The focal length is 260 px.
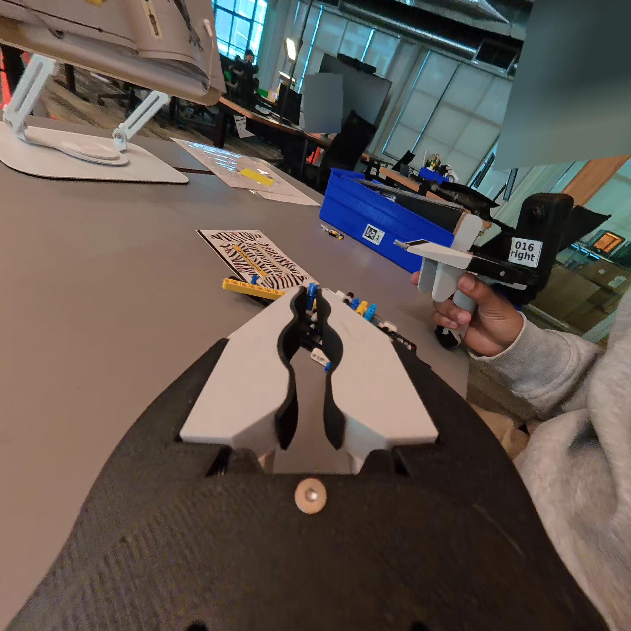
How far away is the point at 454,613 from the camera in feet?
0.12

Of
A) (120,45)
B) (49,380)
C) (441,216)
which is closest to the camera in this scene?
(49,380)

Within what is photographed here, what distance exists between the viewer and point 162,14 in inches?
11.35

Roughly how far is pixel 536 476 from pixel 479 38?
7.08 metres

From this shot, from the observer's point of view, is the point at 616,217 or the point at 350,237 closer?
the point at 350,237

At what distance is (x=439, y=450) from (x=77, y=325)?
231mm

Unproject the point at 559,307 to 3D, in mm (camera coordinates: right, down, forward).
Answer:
(3440, -113, 3727)

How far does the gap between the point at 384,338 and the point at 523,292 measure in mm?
320

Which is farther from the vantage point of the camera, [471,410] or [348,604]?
[471,410]

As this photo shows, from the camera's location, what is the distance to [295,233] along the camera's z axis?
48.0 centimetres

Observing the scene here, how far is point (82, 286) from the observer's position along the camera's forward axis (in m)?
0.21

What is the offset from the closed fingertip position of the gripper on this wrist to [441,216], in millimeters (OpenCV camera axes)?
(249, -182, 372)

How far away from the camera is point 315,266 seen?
40.3 cm

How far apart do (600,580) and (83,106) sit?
4.50 metres

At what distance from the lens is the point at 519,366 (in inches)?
12.78

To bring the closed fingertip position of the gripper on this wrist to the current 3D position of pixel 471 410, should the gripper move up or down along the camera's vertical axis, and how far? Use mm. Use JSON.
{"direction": "down", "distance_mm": 40}

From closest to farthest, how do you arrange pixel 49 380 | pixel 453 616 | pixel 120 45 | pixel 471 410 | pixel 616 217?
pixel 453 616 → pixel 471 410 → pixel 49 380 → pixel 120 45 → pixel 616 217

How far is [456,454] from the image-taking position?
2.40 inches

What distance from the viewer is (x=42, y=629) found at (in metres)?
0.04

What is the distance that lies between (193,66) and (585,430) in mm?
593

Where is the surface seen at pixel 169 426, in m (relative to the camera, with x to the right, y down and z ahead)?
(-0.037, 0.028, 0.066)

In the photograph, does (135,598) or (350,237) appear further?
(350,237)

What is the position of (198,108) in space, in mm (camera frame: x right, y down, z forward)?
(-2109, -3719, 4766)

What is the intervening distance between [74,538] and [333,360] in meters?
0.08

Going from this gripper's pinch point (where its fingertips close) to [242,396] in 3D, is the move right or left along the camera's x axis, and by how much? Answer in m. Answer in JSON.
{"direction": "left", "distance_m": 0.021}

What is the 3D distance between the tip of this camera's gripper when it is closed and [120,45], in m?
0.34

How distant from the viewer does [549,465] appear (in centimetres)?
22.1
